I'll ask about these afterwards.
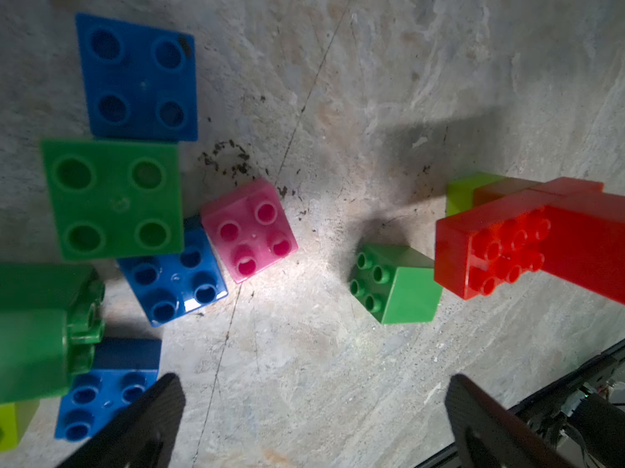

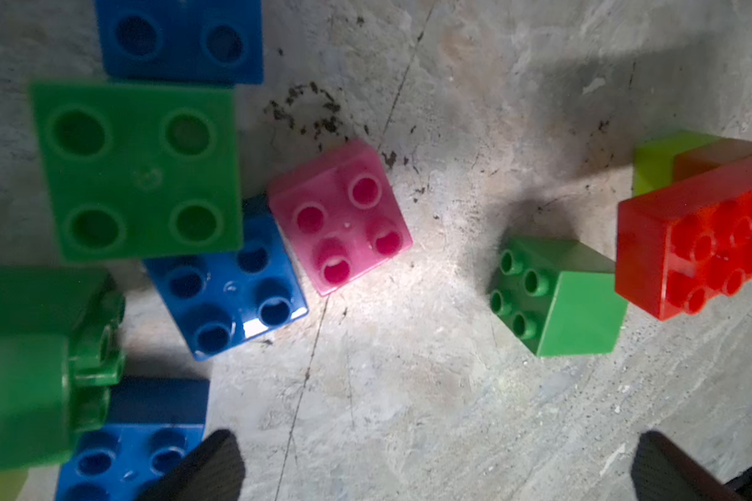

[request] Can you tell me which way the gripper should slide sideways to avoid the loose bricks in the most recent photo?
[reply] Right
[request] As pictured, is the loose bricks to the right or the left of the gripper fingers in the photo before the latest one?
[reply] Left
